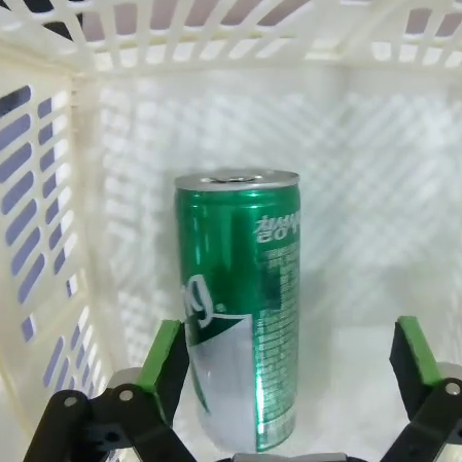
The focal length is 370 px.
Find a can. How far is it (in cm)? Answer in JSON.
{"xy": [238, 309], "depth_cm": 13.7}
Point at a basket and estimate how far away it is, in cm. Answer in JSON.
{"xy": [18, 226], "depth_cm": 11.6}
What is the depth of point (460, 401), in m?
0.08
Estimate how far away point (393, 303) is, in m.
0.19
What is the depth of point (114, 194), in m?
0.17
